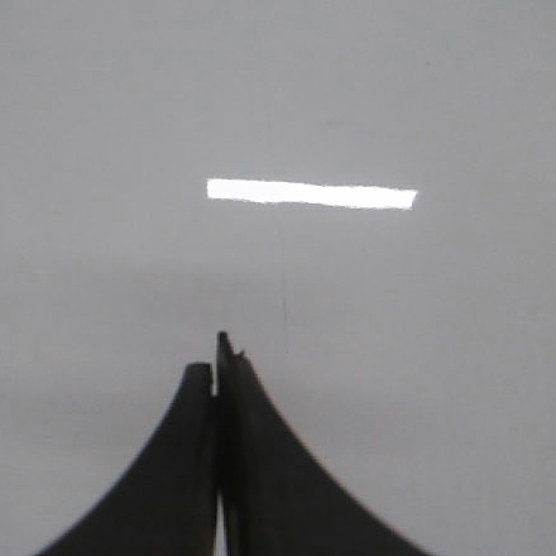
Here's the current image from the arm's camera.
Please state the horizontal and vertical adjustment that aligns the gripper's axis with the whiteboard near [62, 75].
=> Left 8.0 cm, up 3.7 cm
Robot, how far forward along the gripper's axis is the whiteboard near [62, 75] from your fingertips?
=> 22.9 cm
